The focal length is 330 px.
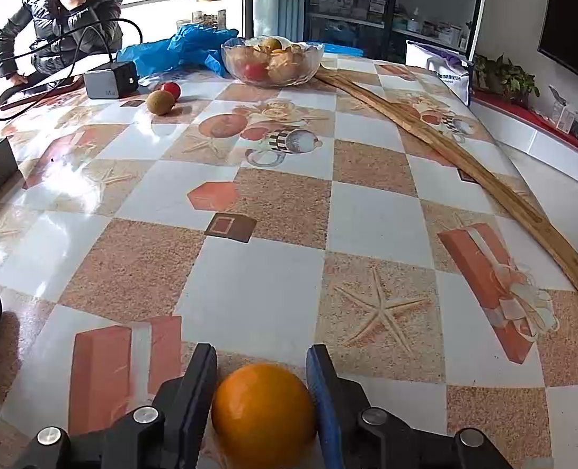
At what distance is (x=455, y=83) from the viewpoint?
1320 millimetres

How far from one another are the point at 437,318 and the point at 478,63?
206.7cm

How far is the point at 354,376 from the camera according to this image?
12.2 centimetres

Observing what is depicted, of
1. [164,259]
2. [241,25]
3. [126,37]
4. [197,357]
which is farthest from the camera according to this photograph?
[126,37]

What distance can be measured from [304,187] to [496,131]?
190.4 cm

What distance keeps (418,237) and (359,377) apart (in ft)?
0.32

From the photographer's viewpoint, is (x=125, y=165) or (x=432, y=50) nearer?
(x=125, y=165)

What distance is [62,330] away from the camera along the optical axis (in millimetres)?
121

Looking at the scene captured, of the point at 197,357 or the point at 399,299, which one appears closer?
the point at 197,357

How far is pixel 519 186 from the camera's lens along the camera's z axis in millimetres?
245

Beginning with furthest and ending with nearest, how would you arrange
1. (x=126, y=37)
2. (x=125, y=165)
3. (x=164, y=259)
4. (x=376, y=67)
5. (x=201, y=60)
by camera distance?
(x=126, y=37)
(x=376, y=67)
(x=201, y=60)
(x=125, y=165)
(x=164, y=259)

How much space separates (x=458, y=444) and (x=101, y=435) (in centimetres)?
9.0

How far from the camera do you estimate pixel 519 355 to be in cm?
13.0

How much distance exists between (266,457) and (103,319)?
0.10 m

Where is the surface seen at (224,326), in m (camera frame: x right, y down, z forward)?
(-0.027, 0.039, 0.133)

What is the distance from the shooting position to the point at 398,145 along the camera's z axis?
27.3 cm

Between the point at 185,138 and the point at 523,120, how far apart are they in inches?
77.77

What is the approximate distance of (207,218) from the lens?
18.3cm

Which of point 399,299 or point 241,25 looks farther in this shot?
point 241,25

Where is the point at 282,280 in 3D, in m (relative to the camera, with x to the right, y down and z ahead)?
(-0.003, 0.022, 0.154)

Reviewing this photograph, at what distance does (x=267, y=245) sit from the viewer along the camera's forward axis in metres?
0.17

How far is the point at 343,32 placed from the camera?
1546 mm

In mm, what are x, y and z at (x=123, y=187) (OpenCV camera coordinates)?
(-112, -35, 201)
